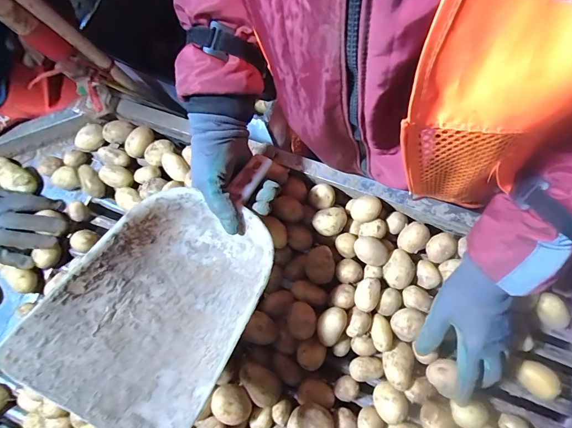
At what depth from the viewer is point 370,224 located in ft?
1.61

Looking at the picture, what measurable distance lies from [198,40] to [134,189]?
1.012 ft

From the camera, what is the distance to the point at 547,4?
14.0 centimetres

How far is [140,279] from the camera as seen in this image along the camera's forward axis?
0.43 meters

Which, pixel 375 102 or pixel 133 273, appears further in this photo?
pixel 133 273

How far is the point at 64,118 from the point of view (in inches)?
24.99

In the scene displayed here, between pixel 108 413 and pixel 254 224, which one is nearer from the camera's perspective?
pixel 108 413

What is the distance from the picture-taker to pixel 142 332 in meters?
0.40

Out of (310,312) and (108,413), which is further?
(310,312)

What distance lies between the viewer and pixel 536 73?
165 mm

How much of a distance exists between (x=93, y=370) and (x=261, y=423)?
23.0cm

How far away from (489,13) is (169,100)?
711 mm

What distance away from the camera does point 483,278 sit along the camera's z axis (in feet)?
1.21

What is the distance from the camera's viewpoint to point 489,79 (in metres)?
0.18

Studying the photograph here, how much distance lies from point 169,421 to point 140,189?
357 millimetres

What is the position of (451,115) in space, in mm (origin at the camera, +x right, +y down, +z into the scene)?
(111, -66, 218)

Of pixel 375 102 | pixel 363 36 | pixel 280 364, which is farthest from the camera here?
pixel 280 364

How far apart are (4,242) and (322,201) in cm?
47.5

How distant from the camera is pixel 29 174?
25.13 inches

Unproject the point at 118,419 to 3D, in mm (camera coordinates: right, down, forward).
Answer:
(-143, 180, 330)

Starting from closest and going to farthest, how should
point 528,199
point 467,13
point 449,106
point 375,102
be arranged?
point 467,13 → point 449,106 → point 375,102 → point 528,199

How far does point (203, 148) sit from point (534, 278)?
0.38m

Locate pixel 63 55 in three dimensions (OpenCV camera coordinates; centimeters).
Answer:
(-30.6, -22.3, 52.2)
